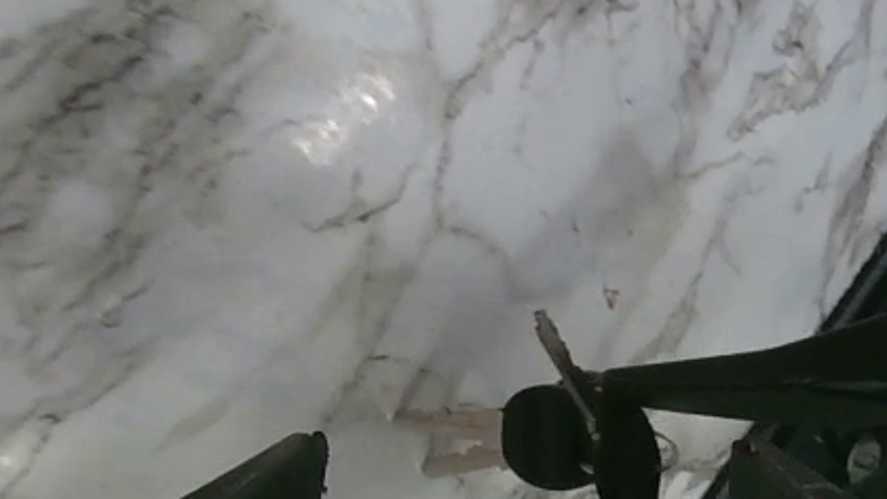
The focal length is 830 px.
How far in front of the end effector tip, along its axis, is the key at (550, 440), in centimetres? Around 2.2 cm forward.
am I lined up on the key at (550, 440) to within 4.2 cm Yes.
